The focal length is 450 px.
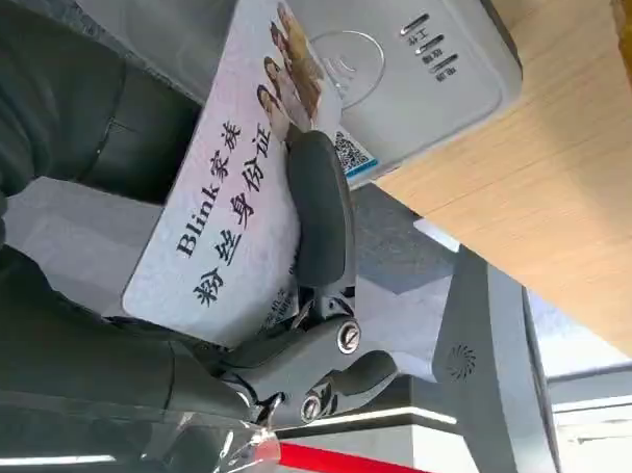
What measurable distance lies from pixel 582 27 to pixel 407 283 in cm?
182.0

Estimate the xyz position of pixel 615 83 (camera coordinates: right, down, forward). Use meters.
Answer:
(0.112, -0.057, 0.168)

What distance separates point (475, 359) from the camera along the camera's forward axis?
117.3 cm

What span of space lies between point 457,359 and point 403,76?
1194 millimetres

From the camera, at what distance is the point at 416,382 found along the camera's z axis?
303.5cm

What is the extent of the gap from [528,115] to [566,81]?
0.019 m

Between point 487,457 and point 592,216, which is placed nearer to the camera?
point 592,216

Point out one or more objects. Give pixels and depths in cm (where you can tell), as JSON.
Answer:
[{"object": "white card sensor", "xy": [403, 66], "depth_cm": 13.3}, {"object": "pale printed card", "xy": [225, 216]}]

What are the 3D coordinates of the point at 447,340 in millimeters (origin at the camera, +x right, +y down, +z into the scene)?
(369, 294, 1259)

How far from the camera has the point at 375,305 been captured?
2.142 meters

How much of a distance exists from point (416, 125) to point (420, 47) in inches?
1.15

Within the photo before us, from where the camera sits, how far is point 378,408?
9.999 ft

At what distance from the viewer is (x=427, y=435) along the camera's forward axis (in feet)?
9.539

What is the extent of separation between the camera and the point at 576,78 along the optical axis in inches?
6.55

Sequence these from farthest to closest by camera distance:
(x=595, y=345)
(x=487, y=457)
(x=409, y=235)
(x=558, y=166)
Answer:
(x=595, y=345)
(x=409, y=235)
(x=487, y=457)
(x=558, y=166)

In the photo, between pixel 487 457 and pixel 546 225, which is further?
pixel 487 457

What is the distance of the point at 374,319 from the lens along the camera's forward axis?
7.530 feet

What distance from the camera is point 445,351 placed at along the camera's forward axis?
1248 mm
